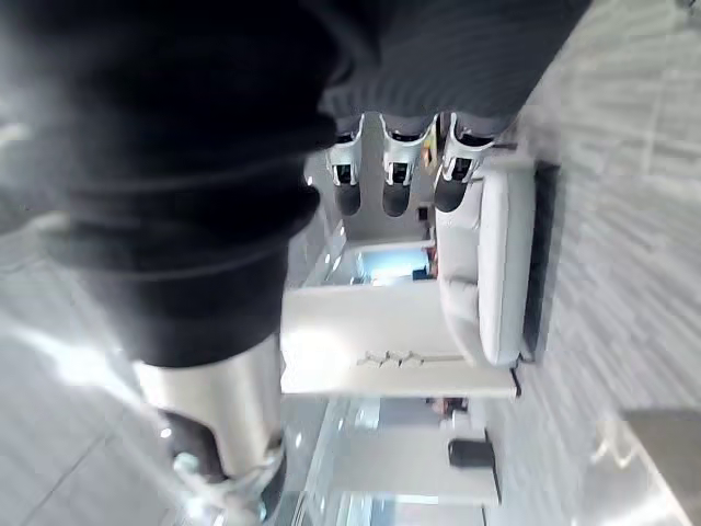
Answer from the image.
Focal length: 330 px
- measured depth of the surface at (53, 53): 44 mm.
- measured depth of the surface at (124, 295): 65 mm.
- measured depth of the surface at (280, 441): 109 mm.
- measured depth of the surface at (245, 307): 73 mm.
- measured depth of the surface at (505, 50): 63 mm.
